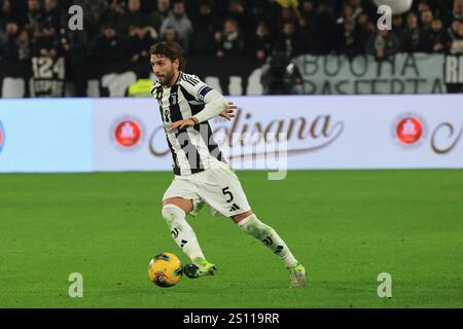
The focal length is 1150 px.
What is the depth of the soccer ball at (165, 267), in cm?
876.6
